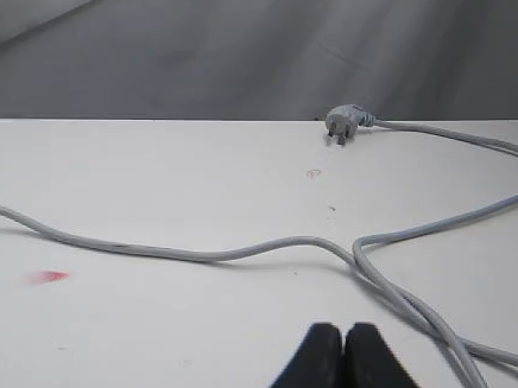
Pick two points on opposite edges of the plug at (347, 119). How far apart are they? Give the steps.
True size ≈ 4.7 cm
Edge pixels: (328, 134), (362, 109)
Size in pixels = √((362 - 328)² + (134 - 109)²) = 42 px
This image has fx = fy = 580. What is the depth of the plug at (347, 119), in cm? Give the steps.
Depth = focal length × true size / size in pixels = 580 × 4.7 / 42 = 64.9 cm
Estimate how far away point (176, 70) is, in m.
0.899
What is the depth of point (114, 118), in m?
0.914
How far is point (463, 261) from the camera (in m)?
0.456
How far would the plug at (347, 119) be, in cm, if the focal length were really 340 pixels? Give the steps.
Depth = focal length × true size / size in pixels = 340 × 4.7 / 42 = 38.0 cm
